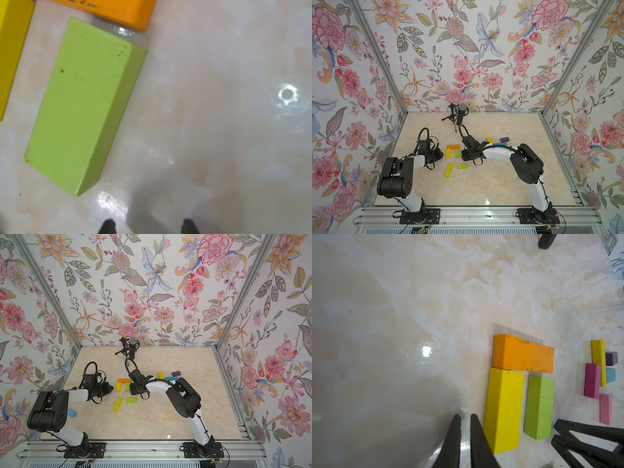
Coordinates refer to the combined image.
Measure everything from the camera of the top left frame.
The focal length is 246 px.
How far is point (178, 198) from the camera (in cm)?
9.8
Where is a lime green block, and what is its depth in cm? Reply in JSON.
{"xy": [83, 104], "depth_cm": 9.4}
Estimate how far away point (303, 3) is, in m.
0.084
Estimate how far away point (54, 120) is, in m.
0.098
